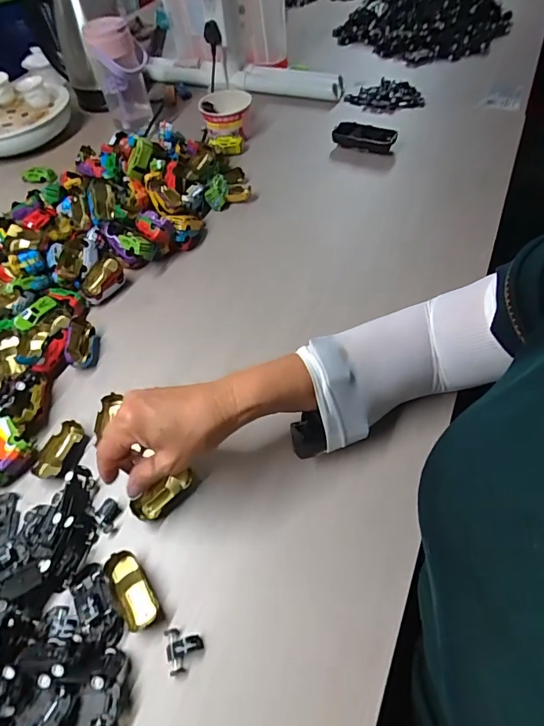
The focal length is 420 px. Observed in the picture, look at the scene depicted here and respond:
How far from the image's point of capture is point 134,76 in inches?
30.71

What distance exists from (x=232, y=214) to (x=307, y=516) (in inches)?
19.31

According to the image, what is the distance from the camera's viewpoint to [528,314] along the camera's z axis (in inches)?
11.12

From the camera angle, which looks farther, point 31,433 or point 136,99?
point 136,99

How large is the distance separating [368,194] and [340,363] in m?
0.460

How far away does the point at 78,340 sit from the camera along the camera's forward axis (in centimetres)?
54.1

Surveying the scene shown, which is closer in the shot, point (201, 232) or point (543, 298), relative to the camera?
point (543, 298)

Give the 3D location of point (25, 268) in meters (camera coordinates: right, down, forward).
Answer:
(-0.334, -0.129, 0.576)

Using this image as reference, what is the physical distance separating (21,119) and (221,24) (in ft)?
1.462

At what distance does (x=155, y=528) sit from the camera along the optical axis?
40.4 cm

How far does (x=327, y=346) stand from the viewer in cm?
39.1

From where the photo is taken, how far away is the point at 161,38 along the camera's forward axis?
3.533 feet

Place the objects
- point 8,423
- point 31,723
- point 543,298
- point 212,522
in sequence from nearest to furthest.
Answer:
point 543,298
point 31,723
point 212,522
point 8,423

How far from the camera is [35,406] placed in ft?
1.530

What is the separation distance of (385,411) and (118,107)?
2.618 ft

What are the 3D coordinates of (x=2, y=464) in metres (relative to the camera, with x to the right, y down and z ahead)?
(-0.272, 0.103, 0.429)

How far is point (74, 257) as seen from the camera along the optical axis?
609 mm

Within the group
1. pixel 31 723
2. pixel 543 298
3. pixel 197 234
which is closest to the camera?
pixel 543 298

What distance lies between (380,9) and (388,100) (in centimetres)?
21.9

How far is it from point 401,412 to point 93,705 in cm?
35.4

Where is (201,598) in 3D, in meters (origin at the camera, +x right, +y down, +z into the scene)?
(-0.061, 0.205, 0.370)

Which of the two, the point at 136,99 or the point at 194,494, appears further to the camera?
the point at 136,99

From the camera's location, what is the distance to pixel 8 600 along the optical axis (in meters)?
0.347
